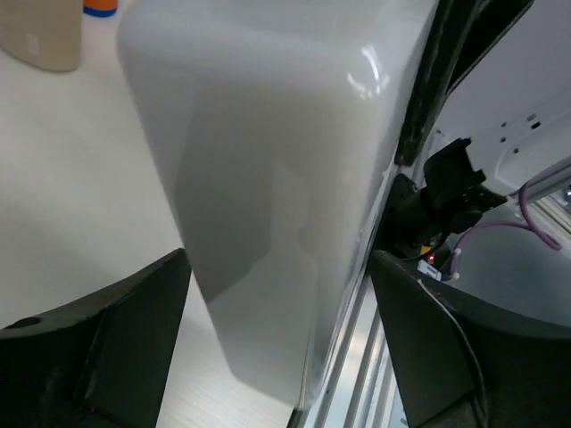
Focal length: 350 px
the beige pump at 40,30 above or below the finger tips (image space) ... Above.
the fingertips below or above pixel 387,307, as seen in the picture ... Above.
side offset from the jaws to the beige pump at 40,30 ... Left by 22.6 cm.
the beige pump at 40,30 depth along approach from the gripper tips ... 25.2 cm.
